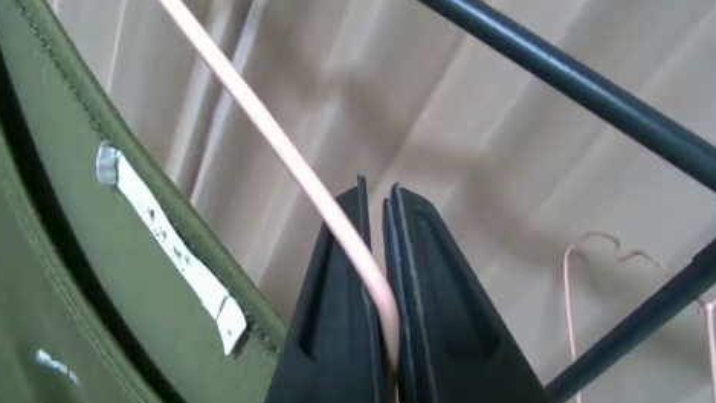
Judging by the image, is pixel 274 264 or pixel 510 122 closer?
pixel 510 122

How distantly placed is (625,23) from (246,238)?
0.628 m

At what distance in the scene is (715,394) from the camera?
25.77 inches

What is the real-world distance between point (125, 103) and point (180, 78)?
0.396 feet

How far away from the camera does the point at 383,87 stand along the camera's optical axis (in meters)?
0.639

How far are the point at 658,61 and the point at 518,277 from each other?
12.14 inches

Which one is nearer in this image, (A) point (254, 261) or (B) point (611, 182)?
(B) point (611, 182)

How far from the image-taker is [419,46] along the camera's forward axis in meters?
0.598

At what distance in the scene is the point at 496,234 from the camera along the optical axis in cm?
66.4

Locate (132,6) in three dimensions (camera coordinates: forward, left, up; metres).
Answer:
(0.699, 0.320, 0.275)

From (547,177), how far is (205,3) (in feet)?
1.675

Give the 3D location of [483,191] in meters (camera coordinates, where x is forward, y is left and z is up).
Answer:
(0.645, -0.161, 0.012)

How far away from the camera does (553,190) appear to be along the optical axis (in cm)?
60.5

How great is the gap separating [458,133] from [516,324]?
0.300 meters

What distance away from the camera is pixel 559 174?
1.952 ft

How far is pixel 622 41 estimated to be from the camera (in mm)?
518

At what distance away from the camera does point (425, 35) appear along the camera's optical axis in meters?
0.590

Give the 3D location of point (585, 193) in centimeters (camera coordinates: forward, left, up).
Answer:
(59.0, -26.7, 0.9)

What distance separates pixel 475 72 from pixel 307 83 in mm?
228

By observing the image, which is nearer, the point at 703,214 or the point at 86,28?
the point at 703,214

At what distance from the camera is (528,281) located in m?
0.674
